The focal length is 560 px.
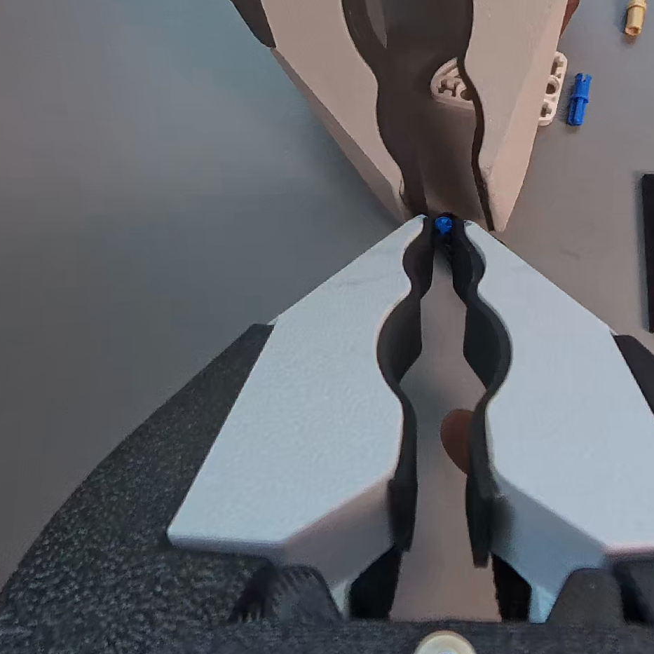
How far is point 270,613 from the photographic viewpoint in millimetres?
66

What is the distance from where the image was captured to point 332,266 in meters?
0.173

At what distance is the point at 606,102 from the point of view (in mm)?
156

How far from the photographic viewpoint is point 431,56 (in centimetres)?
17.0

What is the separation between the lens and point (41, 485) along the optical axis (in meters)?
0.187

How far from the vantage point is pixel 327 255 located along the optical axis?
17.3cm

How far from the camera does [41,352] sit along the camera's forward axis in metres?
0.191

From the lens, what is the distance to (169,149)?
0.615 feet

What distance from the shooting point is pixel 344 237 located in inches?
6.79
